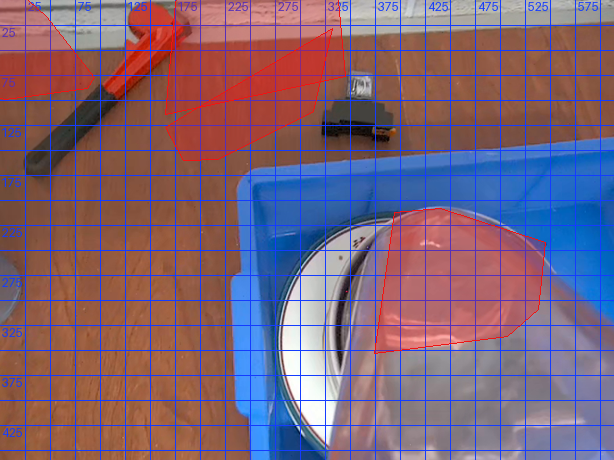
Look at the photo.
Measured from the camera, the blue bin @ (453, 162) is 366 millimeters away.
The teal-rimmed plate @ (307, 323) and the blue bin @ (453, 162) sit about 166 millimeters from each other.
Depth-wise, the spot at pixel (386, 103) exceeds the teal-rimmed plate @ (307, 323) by 134 millimeters.
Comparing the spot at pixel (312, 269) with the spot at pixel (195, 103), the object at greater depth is the spot at pixel (195, 103).
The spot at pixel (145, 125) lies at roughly 498 millimeters from the camera.
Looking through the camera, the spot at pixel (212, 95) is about 511 millimeters away.
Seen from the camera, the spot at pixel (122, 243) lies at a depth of 449 millimeters.
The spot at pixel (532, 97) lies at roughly 513 millimeters from the camera.
